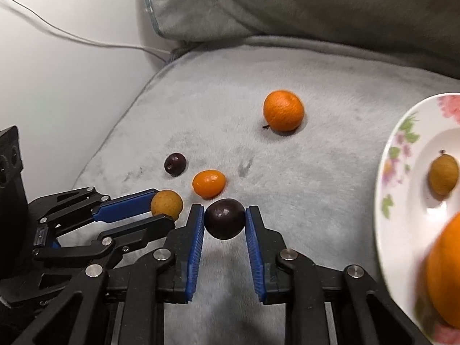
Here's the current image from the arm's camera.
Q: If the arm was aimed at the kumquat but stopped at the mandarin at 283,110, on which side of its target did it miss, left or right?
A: Right
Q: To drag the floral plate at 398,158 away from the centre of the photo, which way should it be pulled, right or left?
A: Right
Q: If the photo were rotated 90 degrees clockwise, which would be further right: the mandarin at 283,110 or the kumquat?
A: The mandarin
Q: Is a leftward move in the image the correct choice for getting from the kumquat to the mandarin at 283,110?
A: No
